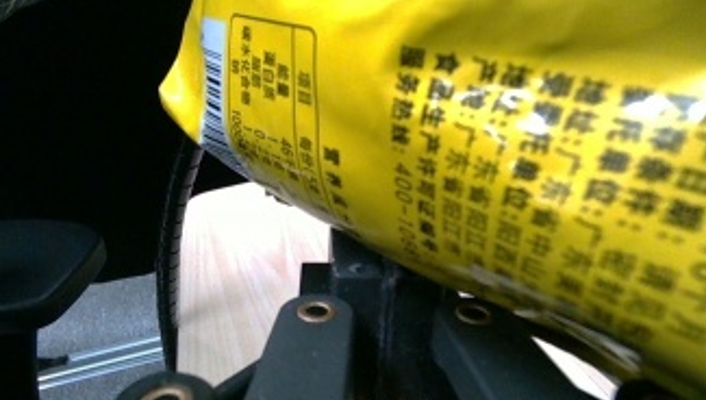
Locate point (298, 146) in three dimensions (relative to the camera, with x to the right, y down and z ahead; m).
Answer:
(-0.011, -0.011, 0.096)

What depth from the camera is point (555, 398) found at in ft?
0.193

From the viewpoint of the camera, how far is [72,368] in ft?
3.570

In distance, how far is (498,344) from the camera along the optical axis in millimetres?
70

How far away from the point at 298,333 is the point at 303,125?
3.6 cm

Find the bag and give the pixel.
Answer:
[535,103]

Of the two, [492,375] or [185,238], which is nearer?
[492,375]

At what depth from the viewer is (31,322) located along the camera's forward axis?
0.244m

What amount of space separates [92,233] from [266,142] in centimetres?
25.4

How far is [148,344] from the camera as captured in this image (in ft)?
3.736

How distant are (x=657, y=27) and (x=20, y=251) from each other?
335mm

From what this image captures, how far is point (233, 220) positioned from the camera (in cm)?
37.4

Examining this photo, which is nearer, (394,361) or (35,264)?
(394,361)

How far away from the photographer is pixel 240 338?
0.855 feet

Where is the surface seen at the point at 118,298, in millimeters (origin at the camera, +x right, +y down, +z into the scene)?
(-674, 284, 1304)

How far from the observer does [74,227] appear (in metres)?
0.305

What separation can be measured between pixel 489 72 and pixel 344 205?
32 mm

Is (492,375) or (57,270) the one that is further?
(57,270)
